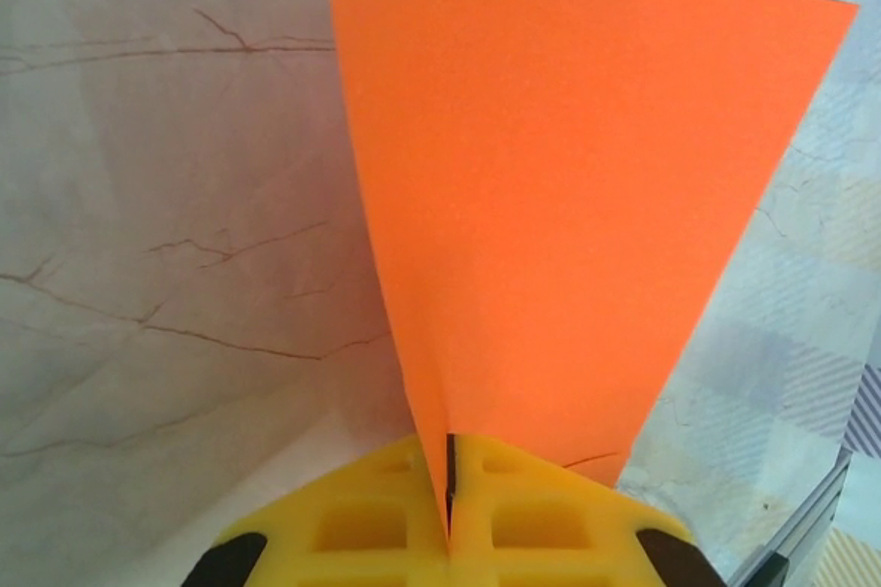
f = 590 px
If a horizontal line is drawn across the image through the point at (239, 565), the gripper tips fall above it.
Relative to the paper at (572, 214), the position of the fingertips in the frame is lower.
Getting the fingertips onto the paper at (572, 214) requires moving 0.8 inches to the right, 1.4 inches up and 0.7 inches forward.
